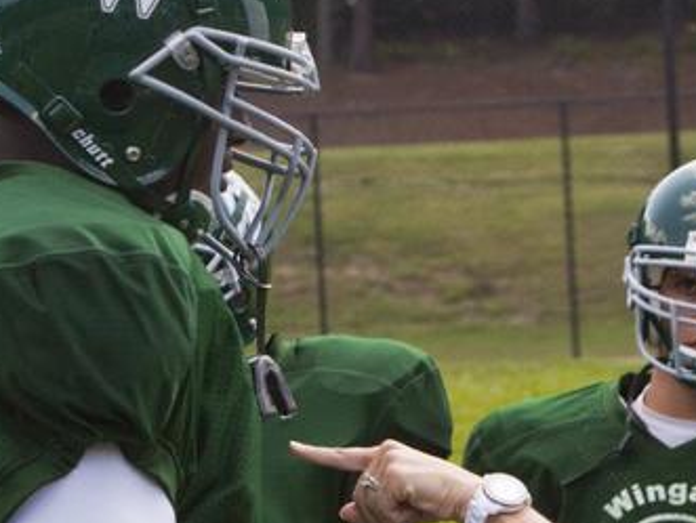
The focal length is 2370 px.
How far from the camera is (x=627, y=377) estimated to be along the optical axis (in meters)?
4.35

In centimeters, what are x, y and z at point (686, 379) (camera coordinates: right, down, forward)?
(59, 20, 408)

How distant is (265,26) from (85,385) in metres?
0.57

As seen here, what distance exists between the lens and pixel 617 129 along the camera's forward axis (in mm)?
21666

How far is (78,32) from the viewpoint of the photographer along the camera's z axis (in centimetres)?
237

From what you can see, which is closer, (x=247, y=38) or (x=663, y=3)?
(x=247, y=38)

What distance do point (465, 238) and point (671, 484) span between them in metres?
17.6

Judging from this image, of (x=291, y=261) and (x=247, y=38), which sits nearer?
(x=247, y=38)

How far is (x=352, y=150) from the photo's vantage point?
2147 cm

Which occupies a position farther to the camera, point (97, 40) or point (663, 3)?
point (663, 3)

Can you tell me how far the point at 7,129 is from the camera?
7.90 ft

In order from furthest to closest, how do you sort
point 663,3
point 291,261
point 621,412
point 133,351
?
1. point 291,261
2. point 663,3
3. point 621,412
4. point 133,351

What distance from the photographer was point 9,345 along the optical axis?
206 centimetres

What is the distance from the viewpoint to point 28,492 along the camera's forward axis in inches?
81.0

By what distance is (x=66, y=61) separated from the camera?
2.37 m

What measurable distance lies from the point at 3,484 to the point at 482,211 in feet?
65.9

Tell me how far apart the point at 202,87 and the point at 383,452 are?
593mm

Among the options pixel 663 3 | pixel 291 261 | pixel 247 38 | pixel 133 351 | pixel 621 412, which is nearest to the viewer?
pixel 133 351

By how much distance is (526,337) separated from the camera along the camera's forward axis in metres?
19.5

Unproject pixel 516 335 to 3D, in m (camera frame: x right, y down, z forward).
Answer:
(1.40, 0.61, 19.66)

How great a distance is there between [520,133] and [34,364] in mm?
19743

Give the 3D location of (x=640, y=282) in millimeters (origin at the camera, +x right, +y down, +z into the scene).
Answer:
(531, 38, 4284)

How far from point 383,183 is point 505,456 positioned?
1791cm
